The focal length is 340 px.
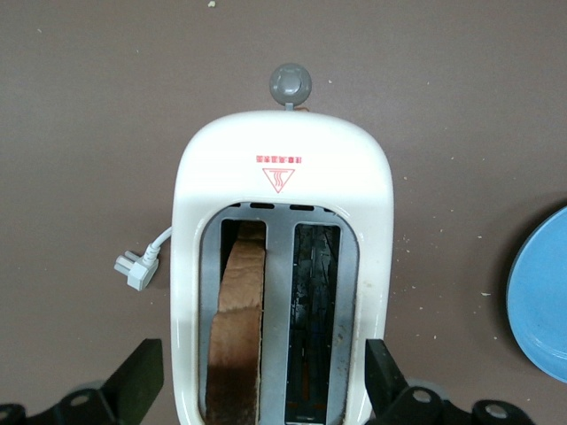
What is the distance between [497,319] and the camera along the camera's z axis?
0.355 metres

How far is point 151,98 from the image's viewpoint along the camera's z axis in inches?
13.27

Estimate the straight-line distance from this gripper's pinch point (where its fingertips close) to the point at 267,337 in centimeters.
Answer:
3.9

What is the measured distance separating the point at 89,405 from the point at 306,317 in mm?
135

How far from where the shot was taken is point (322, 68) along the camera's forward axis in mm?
327

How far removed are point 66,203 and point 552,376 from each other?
522mm

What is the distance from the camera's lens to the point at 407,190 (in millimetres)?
340

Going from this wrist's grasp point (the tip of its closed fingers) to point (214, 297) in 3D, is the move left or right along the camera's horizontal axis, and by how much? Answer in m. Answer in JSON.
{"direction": "left", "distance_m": 0.031}

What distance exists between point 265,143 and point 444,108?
8.99 inches

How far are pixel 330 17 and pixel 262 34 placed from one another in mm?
66

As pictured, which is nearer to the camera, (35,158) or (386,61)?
(386,61)

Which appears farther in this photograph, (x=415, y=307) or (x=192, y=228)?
(x=415, y=307)

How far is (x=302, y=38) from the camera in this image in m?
0.323

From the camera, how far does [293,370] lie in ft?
0.708

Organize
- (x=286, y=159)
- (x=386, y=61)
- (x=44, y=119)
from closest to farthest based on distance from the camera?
(x=286, y=159) → (x=386, y=61) → (x=44, y=119)

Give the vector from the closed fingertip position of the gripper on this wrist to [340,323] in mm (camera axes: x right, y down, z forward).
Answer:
(41, -1, 33)

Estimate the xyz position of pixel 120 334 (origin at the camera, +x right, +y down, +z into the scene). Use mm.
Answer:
(-184, 130, 377)

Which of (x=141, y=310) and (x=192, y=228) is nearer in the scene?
(x=192, y=228)

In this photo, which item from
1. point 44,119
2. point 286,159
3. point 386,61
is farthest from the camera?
point 44,119

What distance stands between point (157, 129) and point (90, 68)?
0.087m

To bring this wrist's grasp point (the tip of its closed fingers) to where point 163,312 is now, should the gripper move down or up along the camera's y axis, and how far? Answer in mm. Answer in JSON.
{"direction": "down", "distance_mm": 43}

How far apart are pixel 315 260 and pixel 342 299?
0.091 feet

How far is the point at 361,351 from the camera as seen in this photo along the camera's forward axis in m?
0.196

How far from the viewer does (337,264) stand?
0.194m

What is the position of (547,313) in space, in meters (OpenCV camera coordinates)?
(0.265, 0.099, 0.345)

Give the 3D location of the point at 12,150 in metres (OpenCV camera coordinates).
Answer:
(-0.282, -0.067, 0.350)

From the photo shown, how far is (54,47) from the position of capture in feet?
1.094
